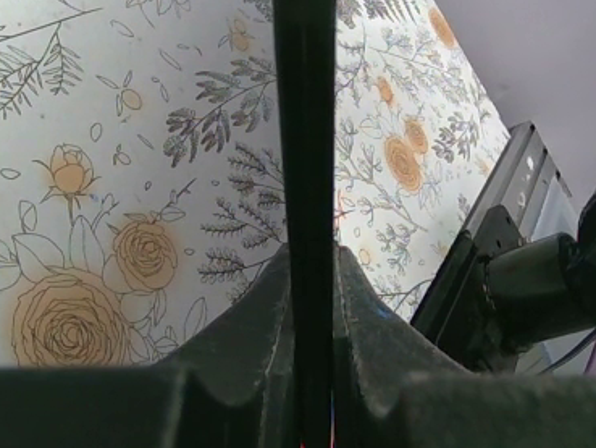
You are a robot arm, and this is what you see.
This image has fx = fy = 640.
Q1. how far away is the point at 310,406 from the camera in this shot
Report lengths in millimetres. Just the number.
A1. 97

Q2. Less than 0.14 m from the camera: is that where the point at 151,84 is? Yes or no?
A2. no

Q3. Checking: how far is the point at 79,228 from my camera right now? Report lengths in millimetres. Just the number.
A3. 215

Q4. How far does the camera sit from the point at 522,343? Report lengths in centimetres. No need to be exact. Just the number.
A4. 41

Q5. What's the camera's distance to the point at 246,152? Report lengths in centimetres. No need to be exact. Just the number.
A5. 29

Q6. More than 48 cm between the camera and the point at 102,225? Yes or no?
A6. no

